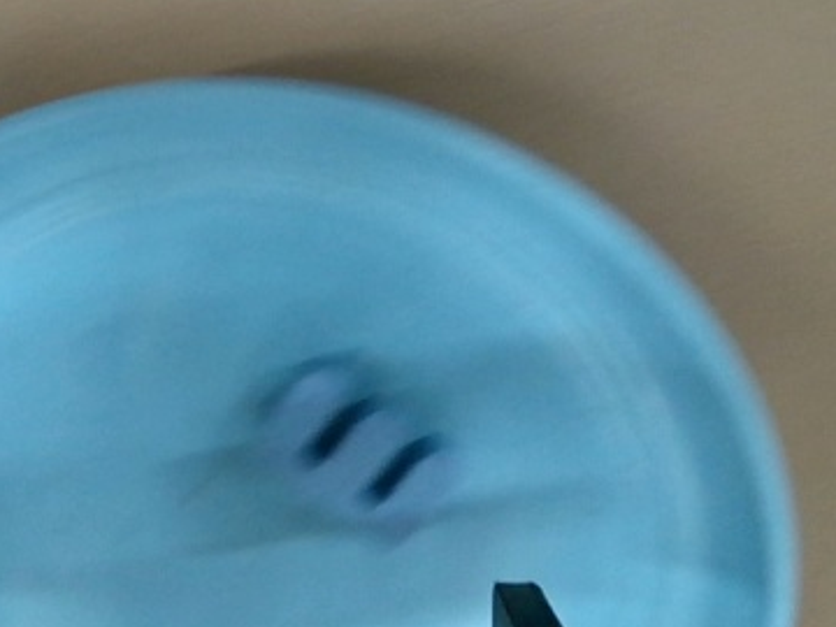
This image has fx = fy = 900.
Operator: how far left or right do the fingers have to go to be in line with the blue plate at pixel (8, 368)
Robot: 4.3 cm to the left.
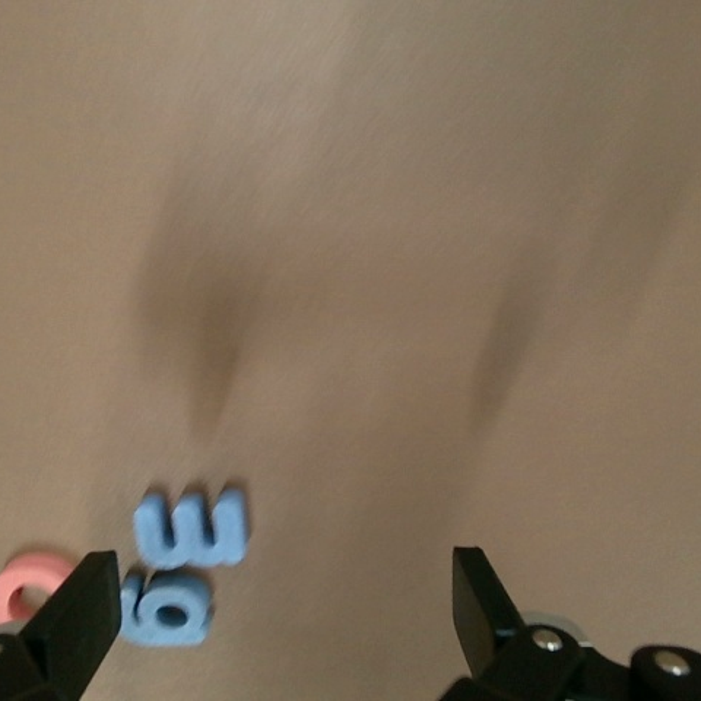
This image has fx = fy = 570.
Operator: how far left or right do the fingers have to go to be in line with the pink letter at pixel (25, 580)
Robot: 9.2 cm to the left.
